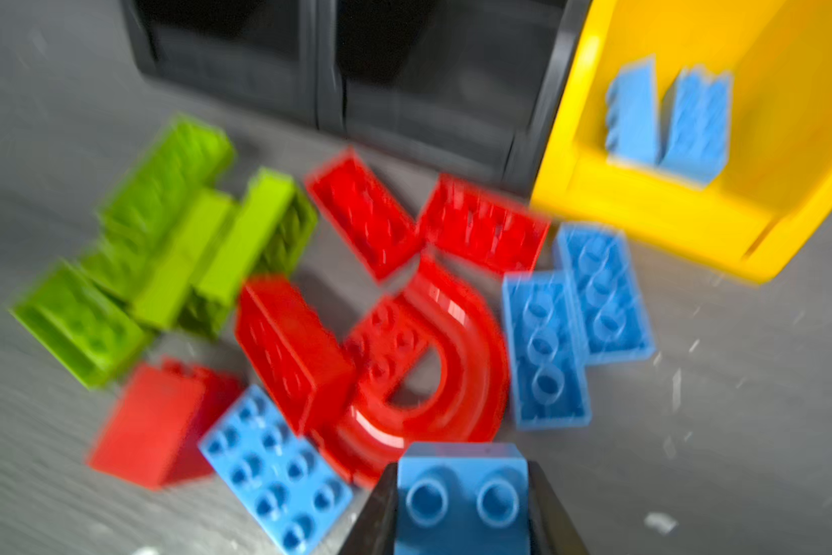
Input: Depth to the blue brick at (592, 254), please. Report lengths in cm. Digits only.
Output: 17.5
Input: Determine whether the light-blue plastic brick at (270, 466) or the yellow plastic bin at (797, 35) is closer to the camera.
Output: light-blue plastic brick
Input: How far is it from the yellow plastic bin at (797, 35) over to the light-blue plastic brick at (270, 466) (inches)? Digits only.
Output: 12.9
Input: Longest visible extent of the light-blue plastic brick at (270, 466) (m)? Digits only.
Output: 0.065
